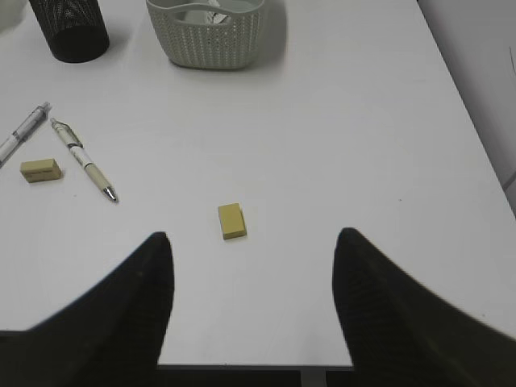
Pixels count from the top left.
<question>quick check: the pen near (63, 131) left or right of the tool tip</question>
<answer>Left.</answer>
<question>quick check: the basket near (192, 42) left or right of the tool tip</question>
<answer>Left.</answer>
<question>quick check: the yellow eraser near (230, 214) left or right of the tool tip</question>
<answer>Left.</answer>
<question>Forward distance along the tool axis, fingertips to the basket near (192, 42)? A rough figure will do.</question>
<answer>41 centimeters.</answer>
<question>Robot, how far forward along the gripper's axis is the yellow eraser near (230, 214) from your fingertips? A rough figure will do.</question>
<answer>23 centimeters.</answer>
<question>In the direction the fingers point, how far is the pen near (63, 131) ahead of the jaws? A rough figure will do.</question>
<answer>33 centimeters.</answer>
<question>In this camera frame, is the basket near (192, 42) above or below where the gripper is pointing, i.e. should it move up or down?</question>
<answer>Up.</answer>
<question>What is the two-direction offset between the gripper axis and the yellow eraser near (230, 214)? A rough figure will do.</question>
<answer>2 centimeters to the left / 12 centimeters down.</answer>
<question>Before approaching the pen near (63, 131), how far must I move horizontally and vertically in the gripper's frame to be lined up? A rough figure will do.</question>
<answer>21 centimeters to the left / 6 centimeters down.</answer>
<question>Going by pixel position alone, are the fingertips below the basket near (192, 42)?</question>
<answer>Yes.</answer>
